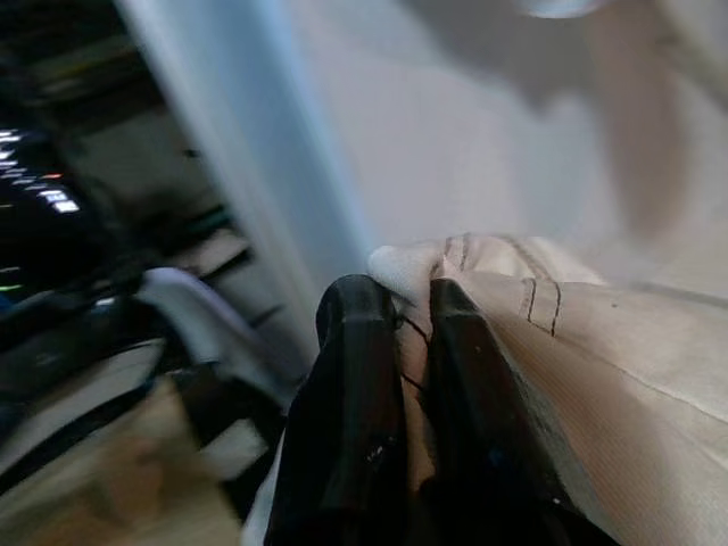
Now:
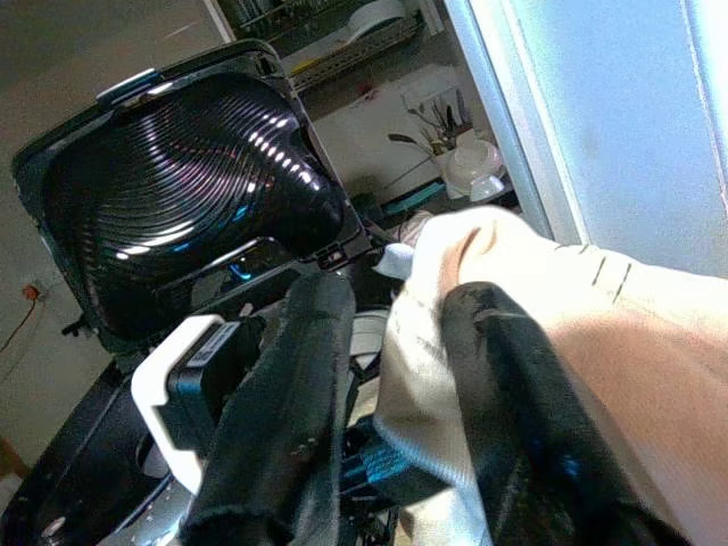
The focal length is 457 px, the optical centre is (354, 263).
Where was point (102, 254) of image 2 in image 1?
out of view
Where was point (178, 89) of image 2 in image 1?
out of view
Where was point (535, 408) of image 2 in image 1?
on the gripper
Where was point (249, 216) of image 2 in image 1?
out of view
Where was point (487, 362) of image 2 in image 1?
on the gripper
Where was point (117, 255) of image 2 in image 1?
out of view
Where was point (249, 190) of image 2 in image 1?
out of view
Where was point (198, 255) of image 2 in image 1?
out of view
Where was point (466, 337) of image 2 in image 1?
on the gripper
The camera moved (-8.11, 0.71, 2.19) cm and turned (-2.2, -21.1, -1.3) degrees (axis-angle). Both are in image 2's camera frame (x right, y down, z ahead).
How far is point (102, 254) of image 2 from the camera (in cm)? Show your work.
Same point in image 1: out of view, so can't triangulate
Estimated depth ≈ 73.1 cm
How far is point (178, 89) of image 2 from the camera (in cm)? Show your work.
Same point in image 1: out of view, so can't triangulate
Estimated depth ≈ 69.1 cm
